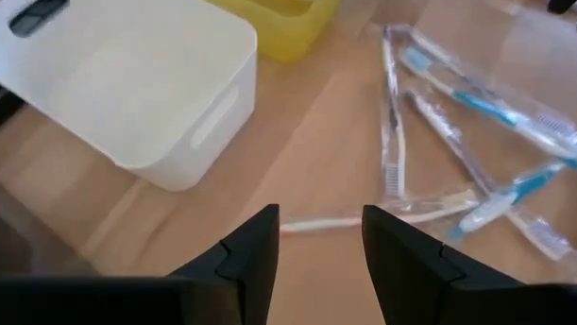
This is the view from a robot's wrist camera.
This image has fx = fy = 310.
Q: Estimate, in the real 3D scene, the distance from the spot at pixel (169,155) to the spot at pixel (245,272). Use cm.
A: About 15.3 cm.
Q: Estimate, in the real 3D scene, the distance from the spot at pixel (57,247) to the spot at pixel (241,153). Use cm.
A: About 16.6 cm.
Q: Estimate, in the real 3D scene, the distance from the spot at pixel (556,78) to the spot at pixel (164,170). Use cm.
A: About 38.7 cm.
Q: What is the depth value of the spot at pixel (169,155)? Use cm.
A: About 19.5 cm.
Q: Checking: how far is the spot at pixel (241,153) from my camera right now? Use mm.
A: About 278 mm.
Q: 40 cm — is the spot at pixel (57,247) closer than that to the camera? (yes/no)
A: Yes.
